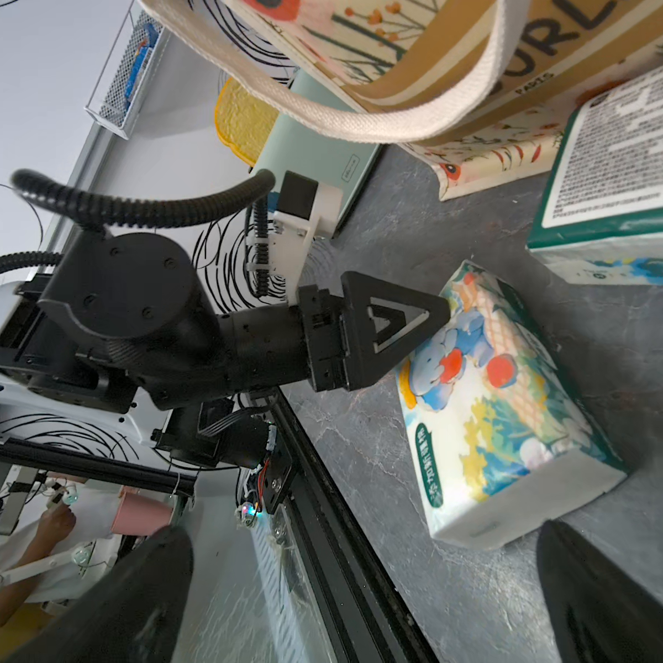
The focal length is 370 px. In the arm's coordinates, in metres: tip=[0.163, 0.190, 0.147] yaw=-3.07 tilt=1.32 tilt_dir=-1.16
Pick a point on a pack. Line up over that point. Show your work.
Pack: pixel (492, 414)
Spot straight below the gripper: (627, 594)
Gap right in the image ≈ -0.010 m
Gap up in the image ≈ 0.067 m
Image right, in the arm's axes = (cos(yaw), sin(yaw)) = (cos(-3.07), sin(-3.07)) = (-0.997, -0.072)
Image up, in the arm's axes = (-sin(yaw), cos(yaw)) = (0.072, -0.997)
Move = gap right × image right + gap up × image up = -0.010 × (-0.997, -0.072) + 0.067 × (0.072, -0.997) = (0.015, -0.066) m
New position = tip + move = (0.163, 0.190) + (0.015, -0.066) = (0.178, 0.124) m
Length of the move = √(0.015² + (-0.066)²) = 0.068 m
Lined up to begin with (within 0.02 m)? 0.068 ≥ 0.02, so no
